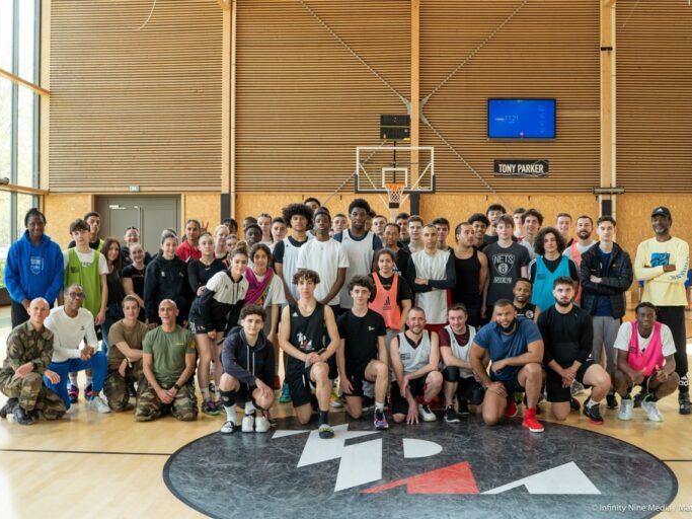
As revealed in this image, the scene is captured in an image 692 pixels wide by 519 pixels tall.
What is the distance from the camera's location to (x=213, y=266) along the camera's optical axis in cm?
583

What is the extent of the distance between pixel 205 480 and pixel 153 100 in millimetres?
13693

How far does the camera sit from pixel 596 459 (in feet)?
13.3

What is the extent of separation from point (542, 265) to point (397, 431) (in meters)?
2.18

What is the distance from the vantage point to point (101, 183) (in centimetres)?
1554

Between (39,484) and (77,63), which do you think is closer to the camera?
(39,484)

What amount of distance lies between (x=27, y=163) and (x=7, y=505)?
14.1 metres

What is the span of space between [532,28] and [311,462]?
1447 cm

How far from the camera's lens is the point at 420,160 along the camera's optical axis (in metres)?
15.4

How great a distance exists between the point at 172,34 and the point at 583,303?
1367 centimetres

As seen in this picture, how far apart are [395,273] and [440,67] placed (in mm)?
11475

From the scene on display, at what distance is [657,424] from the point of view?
4.97 m

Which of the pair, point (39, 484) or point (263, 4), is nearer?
point (39, 484)

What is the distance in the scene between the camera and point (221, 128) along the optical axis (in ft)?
50.3

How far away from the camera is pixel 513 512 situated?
126 inches

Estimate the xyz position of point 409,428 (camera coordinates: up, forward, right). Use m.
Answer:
(-1.41, 4.78, 0.53)

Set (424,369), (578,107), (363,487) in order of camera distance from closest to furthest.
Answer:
(363,487) → (424,369) → (578,107)

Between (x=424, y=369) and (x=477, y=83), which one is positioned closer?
(x=424, y=369)

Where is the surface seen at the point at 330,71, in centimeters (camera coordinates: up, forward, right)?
(503, 1531, -41)

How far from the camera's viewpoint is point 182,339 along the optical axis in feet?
17.2

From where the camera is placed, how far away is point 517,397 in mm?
5670

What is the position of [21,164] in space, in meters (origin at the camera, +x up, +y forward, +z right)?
(2.47, 15.01, -8.47)

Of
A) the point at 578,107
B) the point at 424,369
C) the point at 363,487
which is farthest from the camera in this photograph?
the point at 578,107
